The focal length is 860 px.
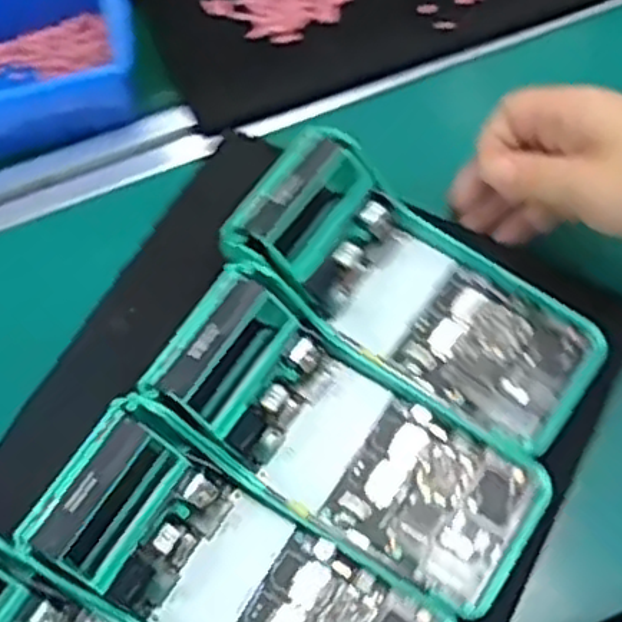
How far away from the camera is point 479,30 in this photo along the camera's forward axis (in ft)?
1.651

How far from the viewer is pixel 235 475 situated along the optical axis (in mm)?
368

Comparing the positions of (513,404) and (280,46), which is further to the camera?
(280,46)

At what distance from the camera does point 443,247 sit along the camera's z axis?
422 millimetres

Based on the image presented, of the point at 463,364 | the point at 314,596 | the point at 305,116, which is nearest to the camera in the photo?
the point at 314,596

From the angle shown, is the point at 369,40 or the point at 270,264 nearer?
the point at 270,264

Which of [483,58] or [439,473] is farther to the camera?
[483,58]

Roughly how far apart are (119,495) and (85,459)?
0.032 metres

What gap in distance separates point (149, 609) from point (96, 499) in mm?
64

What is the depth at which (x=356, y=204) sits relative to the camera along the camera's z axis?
1.326ft

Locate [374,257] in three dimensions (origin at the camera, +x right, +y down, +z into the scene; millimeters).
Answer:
(32, -27, 428)

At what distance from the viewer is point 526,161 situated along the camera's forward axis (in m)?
0.396

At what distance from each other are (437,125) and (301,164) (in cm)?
15.7

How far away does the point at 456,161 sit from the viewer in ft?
1.704

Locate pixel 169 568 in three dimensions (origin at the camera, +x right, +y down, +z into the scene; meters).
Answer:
(-0.061, 0.111, 0.370)

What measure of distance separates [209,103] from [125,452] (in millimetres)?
239

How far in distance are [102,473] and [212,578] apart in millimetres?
73

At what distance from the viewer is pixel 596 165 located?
36.6 cm

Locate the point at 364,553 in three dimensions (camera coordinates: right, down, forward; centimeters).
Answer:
(2.3, 10.2, 35.8)

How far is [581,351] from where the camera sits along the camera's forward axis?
395mm

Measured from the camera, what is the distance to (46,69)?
0.515 m

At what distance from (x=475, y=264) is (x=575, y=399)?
0.265ft

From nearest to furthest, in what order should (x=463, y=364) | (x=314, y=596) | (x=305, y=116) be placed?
(x=314, y=596) < (x=463, y=364) < (x=305, y=116)
